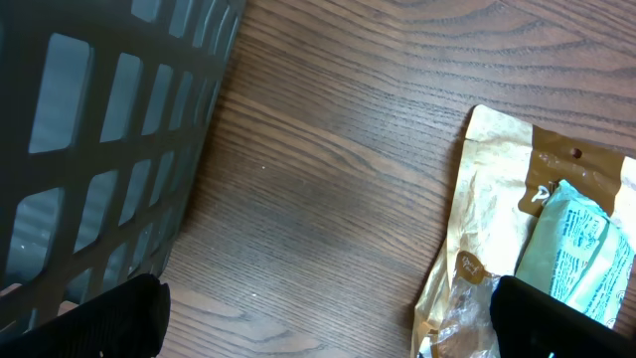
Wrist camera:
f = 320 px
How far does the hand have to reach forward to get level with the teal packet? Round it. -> 8 centimeters.
